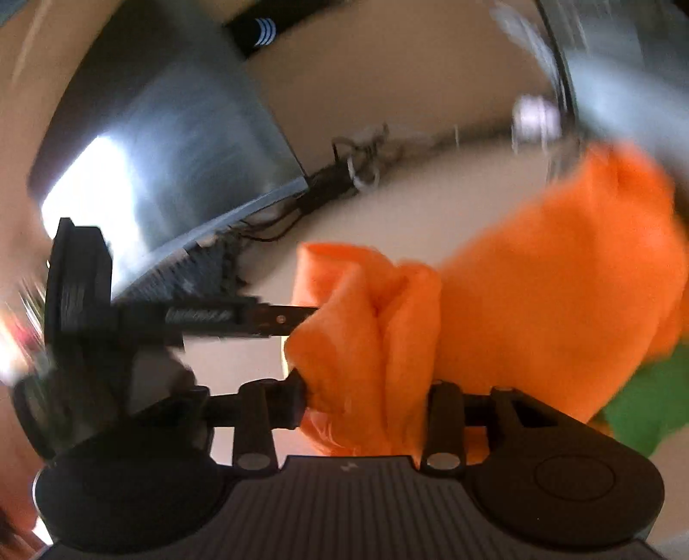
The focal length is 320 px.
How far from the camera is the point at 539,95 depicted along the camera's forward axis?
36.6cm

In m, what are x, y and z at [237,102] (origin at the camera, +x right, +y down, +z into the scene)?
(-0.159, -0.263, 0.375)

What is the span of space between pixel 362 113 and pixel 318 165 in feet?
0.435

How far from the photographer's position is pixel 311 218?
0.517 meters

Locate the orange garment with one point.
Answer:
(538, 292)

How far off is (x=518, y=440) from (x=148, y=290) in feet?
2.140

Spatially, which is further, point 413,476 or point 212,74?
point 212,74

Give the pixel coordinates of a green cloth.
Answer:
[645, 400]

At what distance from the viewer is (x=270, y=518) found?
0.142ft

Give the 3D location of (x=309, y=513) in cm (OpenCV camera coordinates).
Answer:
(-0.7, 3.8, 4.5)

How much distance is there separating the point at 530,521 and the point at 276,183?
0.467 meters

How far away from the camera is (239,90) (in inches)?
14.37

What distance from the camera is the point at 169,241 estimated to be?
513 mm

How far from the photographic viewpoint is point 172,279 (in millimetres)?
529

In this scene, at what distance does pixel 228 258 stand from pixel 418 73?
17.50 inches

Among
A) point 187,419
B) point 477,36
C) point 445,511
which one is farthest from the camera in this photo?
point 477,36

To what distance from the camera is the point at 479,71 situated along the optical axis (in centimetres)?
37.6

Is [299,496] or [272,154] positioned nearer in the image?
[299,496]

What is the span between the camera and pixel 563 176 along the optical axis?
11.53 inches
